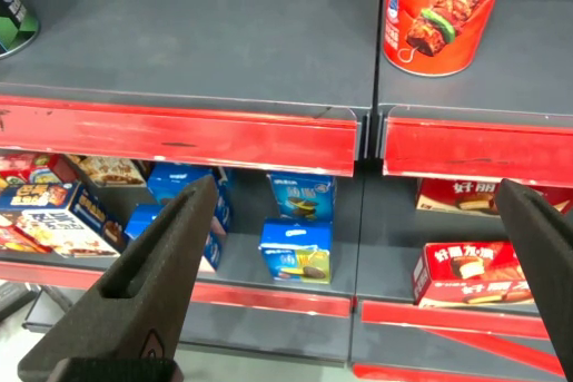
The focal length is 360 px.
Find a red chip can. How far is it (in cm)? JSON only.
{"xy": [435, 28], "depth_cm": 23.8}
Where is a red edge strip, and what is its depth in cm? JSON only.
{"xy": [219, 294], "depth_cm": 63.6}
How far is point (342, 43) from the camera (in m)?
0.29
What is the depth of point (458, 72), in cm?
27.1
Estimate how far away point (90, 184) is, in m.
0.71
